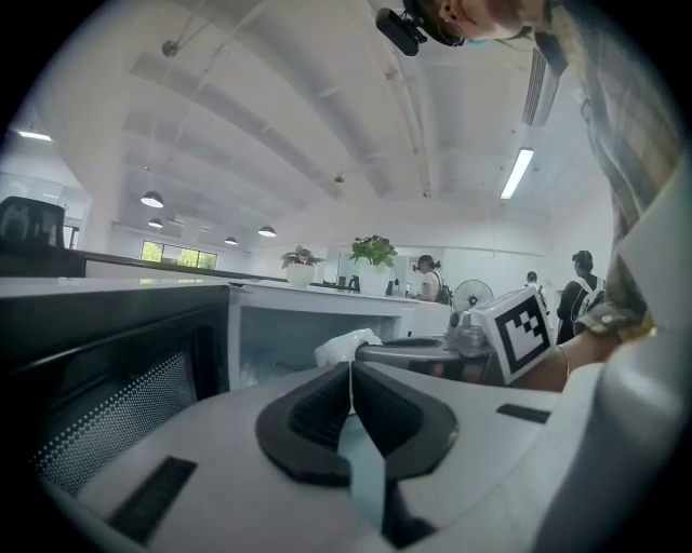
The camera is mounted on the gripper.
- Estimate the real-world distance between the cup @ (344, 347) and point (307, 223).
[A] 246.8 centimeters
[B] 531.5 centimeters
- B
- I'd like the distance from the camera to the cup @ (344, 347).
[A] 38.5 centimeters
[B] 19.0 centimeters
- B
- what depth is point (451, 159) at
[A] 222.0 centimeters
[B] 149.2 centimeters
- A
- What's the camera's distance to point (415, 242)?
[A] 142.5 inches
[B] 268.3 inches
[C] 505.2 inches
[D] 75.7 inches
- A
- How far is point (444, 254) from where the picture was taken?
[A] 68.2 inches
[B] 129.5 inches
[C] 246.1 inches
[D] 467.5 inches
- B
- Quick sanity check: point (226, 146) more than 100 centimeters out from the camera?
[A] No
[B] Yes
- B
